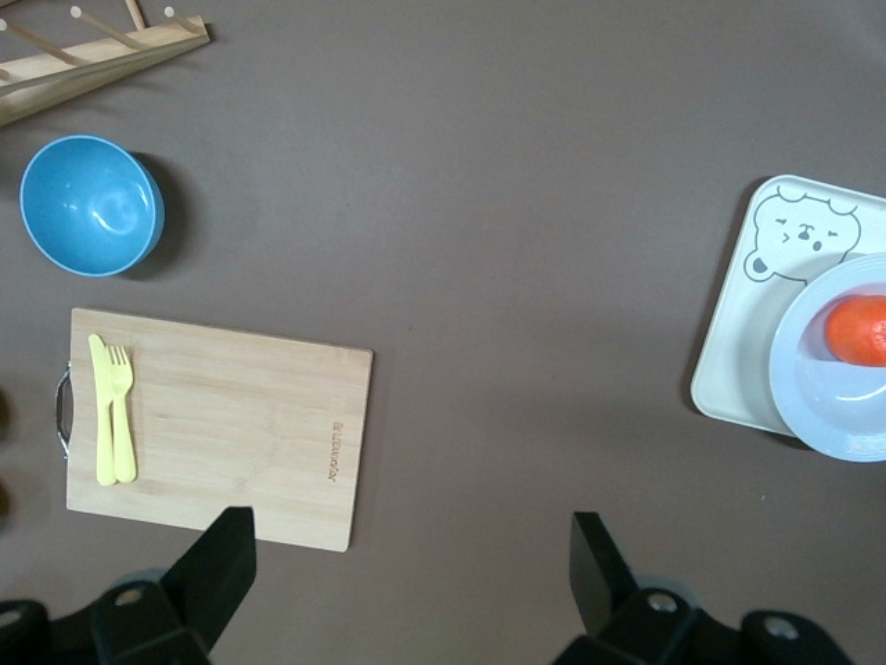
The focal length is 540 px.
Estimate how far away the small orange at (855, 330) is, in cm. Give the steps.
True span ≈ 6.9 cm
Opposite edges: (855, 297), (855, 363)
Apparent span = 363 - 297 = 66 px
Depth = focal length · true span / apparent span = 540 · 6.9 / 66 = 56.5 cm
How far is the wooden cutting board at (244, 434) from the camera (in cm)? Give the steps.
True span ≈ 32.6 cm
Opposite edges: (73, 409), (359, 451)
Apparent span = √((359 - 73)² + (451 - 409)²) = 289 px
Depth = focal length · true span / apparent span = 540 · 32.6 / 289 = 60.9 cm
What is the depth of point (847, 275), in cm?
54.4
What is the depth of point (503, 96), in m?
0.547
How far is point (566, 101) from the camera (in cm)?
54.7
